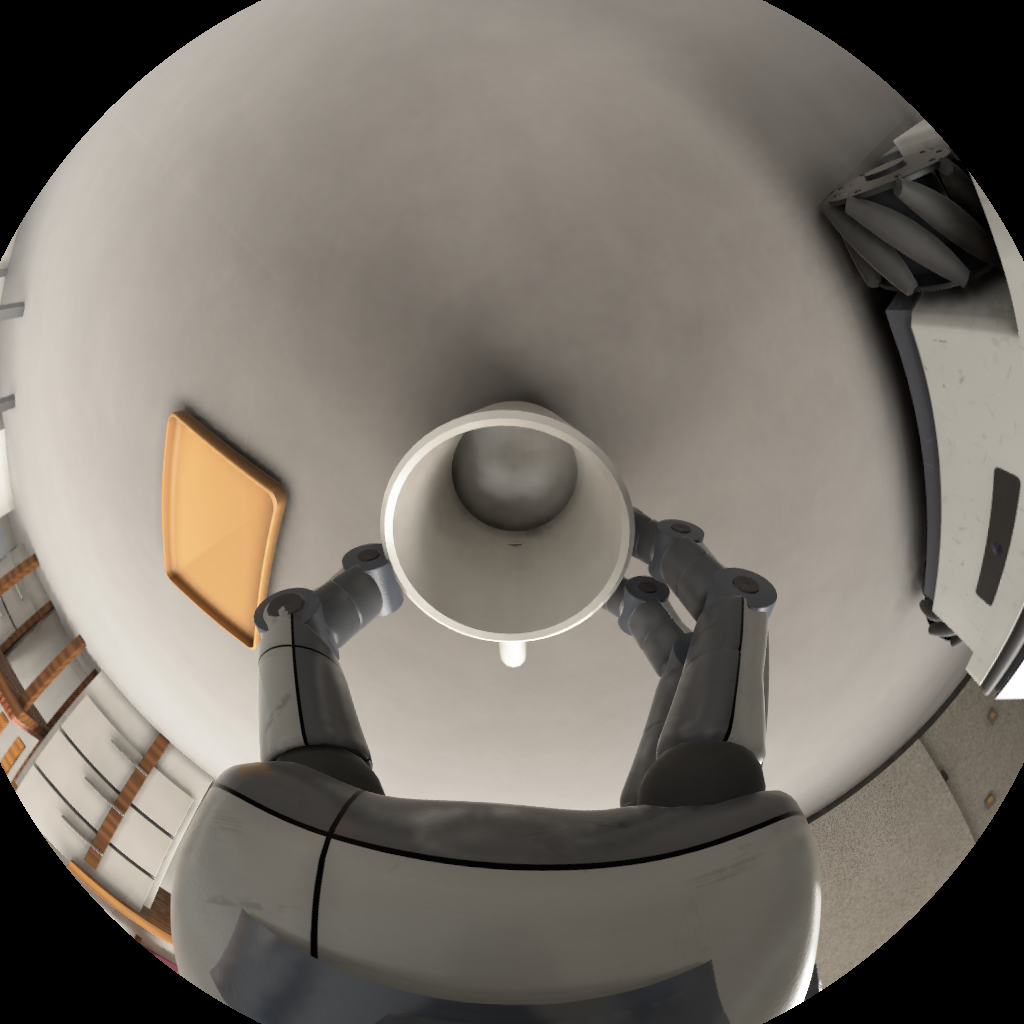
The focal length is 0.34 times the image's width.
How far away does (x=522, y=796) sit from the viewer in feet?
1.106

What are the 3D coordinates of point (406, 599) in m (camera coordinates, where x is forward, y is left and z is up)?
(0.214, 0.070, -0.058)

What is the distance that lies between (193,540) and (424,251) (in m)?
0.289

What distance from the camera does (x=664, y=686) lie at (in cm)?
7.3

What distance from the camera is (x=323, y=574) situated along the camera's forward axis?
8.32 inches

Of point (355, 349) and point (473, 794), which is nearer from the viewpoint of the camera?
point (355, 349)

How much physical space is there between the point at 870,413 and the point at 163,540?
0.592m

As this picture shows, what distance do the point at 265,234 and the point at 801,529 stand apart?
40.9cm

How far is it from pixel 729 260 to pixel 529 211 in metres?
0.111

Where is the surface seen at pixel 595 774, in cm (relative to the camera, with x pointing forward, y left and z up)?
(30.7, -9.6, -30.2)

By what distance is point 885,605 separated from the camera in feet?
0.695

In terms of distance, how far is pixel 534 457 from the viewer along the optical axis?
0.553 feet

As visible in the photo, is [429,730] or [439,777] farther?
[439,777]

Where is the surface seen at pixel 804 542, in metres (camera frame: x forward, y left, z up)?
(0.187, -0.214, -0.022)

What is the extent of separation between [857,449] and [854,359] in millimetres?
66

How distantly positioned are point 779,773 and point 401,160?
0.914 metres

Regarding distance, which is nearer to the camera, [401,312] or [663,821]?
[663,821]

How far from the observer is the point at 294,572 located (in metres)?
0.213

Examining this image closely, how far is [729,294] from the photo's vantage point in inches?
5.28

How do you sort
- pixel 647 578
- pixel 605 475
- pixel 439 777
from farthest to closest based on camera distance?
pixel 439 777
pixel 647 578
pixel 605 475

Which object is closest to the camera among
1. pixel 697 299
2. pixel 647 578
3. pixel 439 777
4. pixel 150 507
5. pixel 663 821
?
pixel 663 821

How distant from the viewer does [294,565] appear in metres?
0.210

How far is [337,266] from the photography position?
0.450 ft
